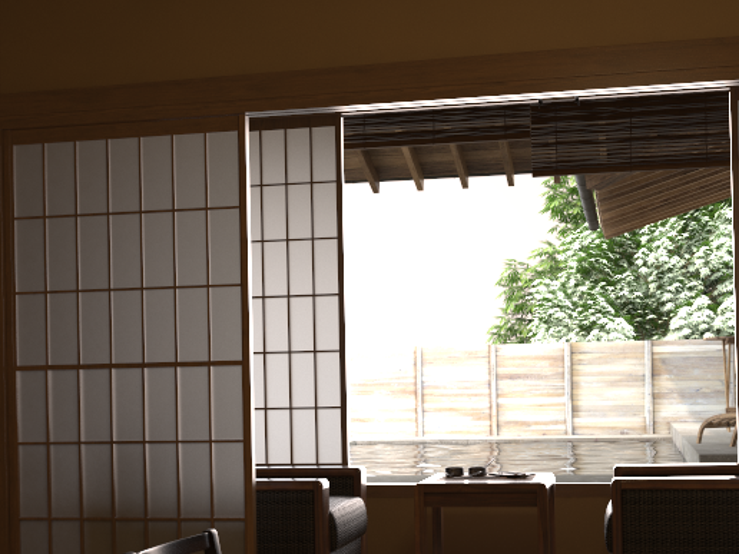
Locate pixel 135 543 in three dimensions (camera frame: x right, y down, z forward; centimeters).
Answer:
(-145, 165, 777)

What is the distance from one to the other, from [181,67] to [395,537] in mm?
2646

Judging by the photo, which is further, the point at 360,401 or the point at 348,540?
the point at 360,401

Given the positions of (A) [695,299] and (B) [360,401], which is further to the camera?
(A) [695,299]

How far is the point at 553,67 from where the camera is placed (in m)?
4.59

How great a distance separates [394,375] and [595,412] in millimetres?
1981

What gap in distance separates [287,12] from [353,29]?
264 millimetres

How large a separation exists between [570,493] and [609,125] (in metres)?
1.81

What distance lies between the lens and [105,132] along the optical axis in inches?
196

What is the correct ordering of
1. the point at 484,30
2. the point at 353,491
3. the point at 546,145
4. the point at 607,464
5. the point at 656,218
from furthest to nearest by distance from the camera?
the point at 656,218 → the point at 607,464 → the point at 546,145 → the point at 353,491 → the point at 484,30

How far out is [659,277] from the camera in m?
16.8

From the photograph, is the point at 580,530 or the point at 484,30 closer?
the point at 484,30

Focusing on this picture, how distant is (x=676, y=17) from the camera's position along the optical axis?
4533 mm

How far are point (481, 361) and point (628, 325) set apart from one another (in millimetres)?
4114

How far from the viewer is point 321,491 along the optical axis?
5.01 m

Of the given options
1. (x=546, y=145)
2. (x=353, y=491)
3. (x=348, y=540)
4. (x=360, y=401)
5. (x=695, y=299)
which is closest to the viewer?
(x=348, y=540)

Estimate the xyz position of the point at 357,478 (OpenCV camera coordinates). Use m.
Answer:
(-0.06, 0.92, 5.74)

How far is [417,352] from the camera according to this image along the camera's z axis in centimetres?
1246

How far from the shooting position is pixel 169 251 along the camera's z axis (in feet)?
30.9

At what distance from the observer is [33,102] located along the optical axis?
4.99 meters

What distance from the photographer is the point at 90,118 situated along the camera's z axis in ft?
16.2

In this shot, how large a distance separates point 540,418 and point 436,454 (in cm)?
257

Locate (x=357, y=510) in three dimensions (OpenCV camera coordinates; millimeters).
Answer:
(-53, 1022, 5504)
